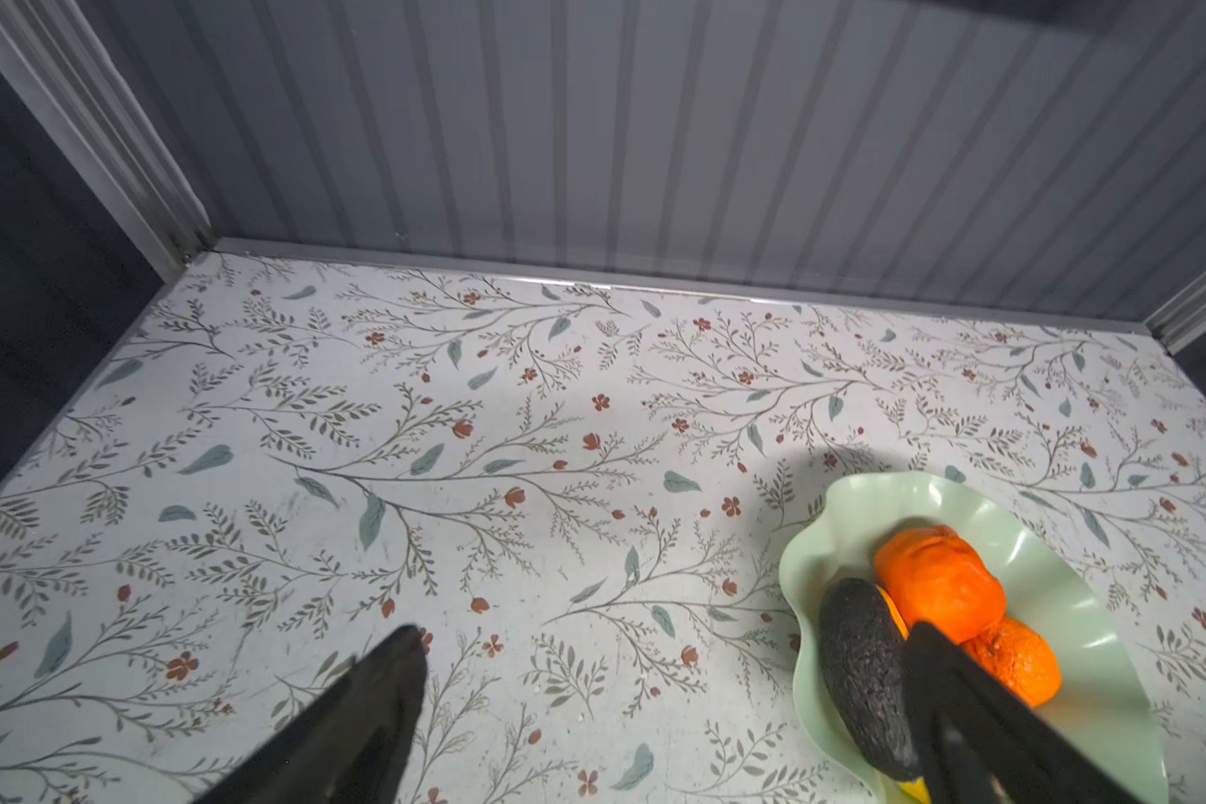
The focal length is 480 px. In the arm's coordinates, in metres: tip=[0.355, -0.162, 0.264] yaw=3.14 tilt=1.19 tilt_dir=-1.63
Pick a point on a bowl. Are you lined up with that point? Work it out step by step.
Bowl: pixel (1097, 710)
Spot straight below the gripper: (595, 770)
Offset right in the image ~ 0.309 m
Offset up in the image ~ 0.024 m
Image right, in the arm's axes = (cos(yaw), sin(yaw)) = (cos(3.14), sin(3.14)) = (-1.000, 0.002)
Image up, in the arm's axes = (-sin(yaw), cos(yaw)) = (-0.002, -1.000)
Move = offset right * image right + offset up * image up = 0.309 * (-1.000, 0.002) + 0.024 * (-0.002, -1.000) = (-0.309, -0.023) m
Goal = tip + move = (0.355, -0.162) + (-0.309, -0.023) = (0.046, -0.185) m
Distance to move = sqrt((-0.309)**2 + (-0.023)**2) = 0.310 m
Lined up (within 0.02 m)? 0.310 >= 0.02, so no
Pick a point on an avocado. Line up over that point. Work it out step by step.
Avocado: pixel (858, 632)
Spot straight below the gripper: (595, 770)
Offset right in the image ~ 0.139 m
Offset up in the image ~ 0.051 m
Image right, in the arm's axes = (cos(yaw), sin(yaw)) = (cos(3.14), sin(3.14)) = (-1.000, 0.002)
Image up, in the arm's axes = (-sin(yaw), cos(yaw)) = (-0.002, -1.000)
Move = offset right * image right + offset up * image up = 0.139 * (-1.000, 0.002) + 0.051 * (-0.002, -1.000) = (-0.139, -0.051) m
Goal = tip + move = (0.355, -0.162) + (-0.139, -0.051) = (0.216, -0.213) m
Distance to move = sqrt((-0.139)**2 + (-0.051)**2) = 0.148 m
Lined up before the move (within 0.02 m)? 0.148 >= 0.02, so no
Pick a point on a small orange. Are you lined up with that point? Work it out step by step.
Small orange: pixel (1011, 650)
Spot straight below the gripper: (595, 770)
Offset right in the image ~ 0.259 m
Offset up in the image ~ 0.053 m
Image right, in the arm's axes = (cos(yaw), sin(yaw)) = (cos(3.14), sin(3.14)) = (-1.000, 0.002)
Image up, in the arm's axes = (-sin(yaw), cos(yaw)) = (-0.002, -1.000)
Move = offset right * image right + offset up * image up = 0.259 * (-1.000, 0.002) + 0.053 * (-0.002, -1.000) = (-0.259, -0.052) m
Goal = tip + move = (0.355, -0.162) + (-0.259, -0.052) = (0.096, -0.214) m
Distance to move = sqrt((-0.259)**2 + (-0.052)**2) = 0.264 m
Lined up (within 0.02 m)? 0.264 >= 0.02, so no
